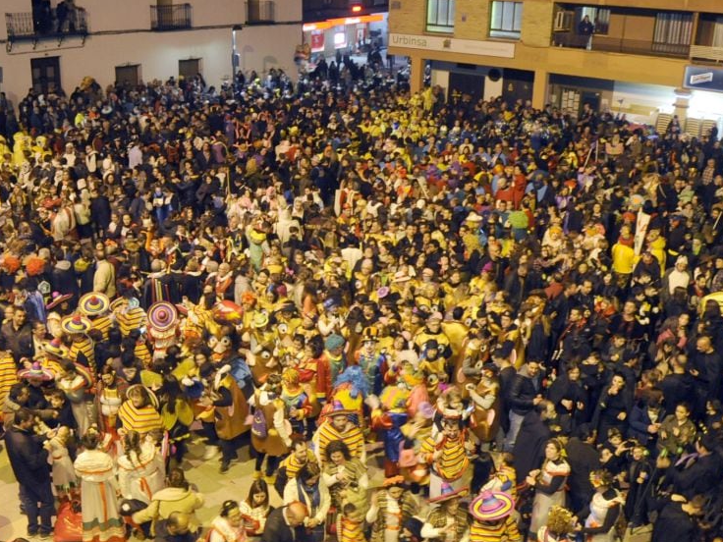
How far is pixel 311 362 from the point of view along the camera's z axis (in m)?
9.81

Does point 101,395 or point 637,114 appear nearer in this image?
point 101,395

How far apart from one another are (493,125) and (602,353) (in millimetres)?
14279

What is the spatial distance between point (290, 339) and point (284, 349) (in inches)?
7.1

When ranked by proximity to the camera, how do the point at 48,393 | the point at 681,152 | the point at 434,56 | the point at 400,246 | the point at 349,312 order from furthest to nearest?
the point at 434,56 → the point at 681,152 → the point at 400,246 → the point at 349,312 → the point at 48,393

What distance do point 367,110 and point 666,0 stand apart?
36.0ft

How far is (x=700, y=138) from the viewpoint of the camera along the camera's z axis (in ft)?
83.4

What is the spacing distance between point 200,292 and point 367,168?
653 centimetres

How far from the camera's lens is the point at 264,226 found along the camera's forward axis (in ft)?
47.5

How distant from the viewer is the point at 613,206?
1607 cm

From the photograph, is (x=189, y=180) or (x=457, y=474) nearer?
(x=457, y=474)

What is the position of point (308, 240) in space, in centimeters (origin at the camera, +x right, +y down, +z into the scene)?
(-96, -56, 1490)

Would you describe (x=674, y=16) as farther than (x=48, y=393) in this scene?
Yes

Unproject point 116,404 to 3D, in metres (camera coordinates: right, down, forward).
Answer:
(-2.76, 1.50, 9.16)

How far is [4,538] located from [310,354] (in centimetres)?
403

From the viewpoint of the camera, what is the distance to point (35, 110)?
25.8 m

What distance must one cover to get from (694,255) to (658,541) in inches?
293

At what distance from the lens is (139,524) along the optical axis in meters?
8.83

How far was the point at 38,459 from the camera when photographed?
8.49 metres

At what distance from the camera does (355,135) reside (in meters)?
21.8

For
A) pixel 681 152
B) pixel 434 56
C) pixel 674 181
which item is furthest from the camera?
pixel 434 56

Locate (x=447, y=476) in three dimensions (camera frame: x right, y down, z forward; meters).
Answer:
(0.92, 2.21, 8.88)

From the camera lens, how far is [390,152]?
19626 mm
